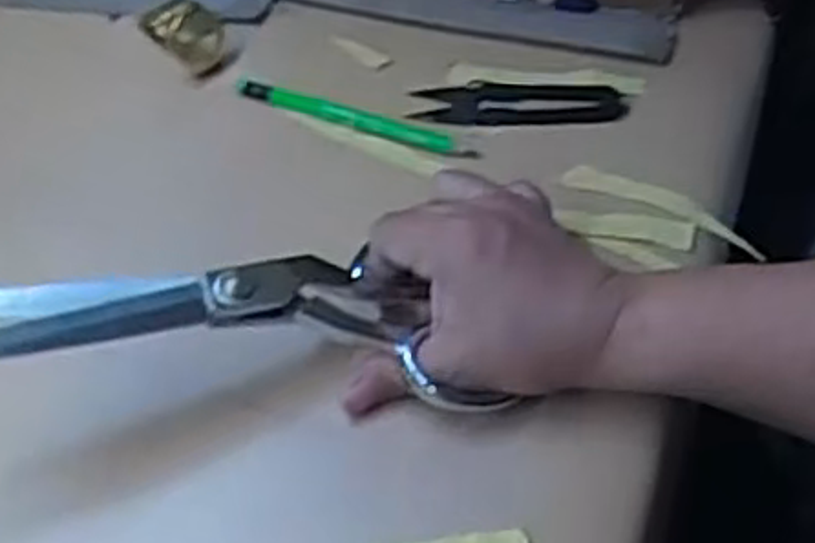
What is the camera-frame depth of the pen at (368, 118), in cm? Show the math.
Edges: (238, 87), (475, 154)
True span across the view ≈ 11.5 cm
Apparent span = √((475 − 238)² + (154 − 87)²) = 246 px
Focal length ≈ 1160 px
Depth = focal length × true span / apparent span = 1160 × 11.5 / 246 = 54.2 cm
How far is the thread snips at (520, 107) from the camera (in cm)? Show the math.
Edges: (413, 97), (628, 104)
True span across the view ≈ 10.2 cm
Apparent span = √((628 − 413)² + (104 − 97)²) = 215 px
Depth = focal length × true span / apparent span = 1160 × 10.2 / 215 = 55.0 cm
